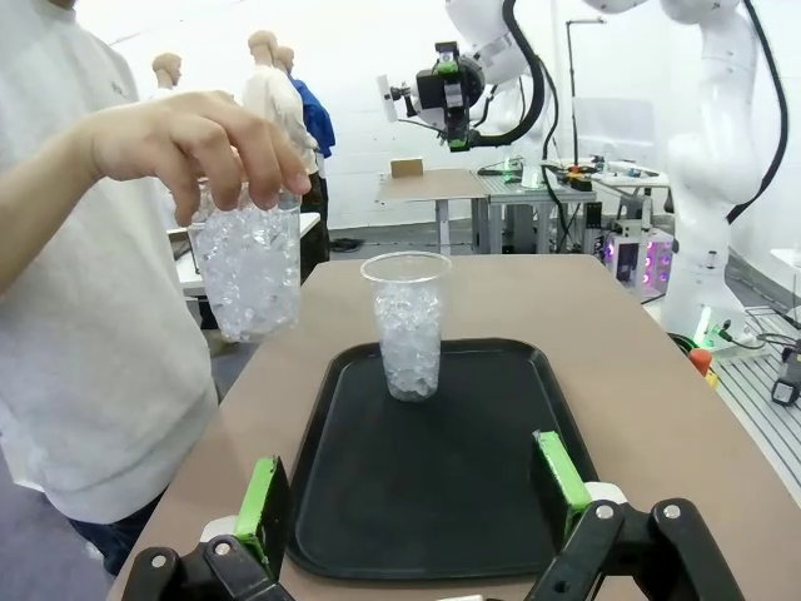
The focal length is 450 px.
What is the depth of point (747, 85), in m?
0.537
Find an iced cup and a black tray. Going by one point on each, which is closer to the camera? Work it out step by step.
Iced cup: at (407, 278), depth ≈ 46.1 cm
Black tray: at (413, 491), depth ≈ 37.5 cm
Comparison: 37.5 < 46.1
Closer to the camera: black tray
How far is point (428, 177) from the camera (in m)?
2.976
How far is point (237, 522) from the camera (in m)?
0.096
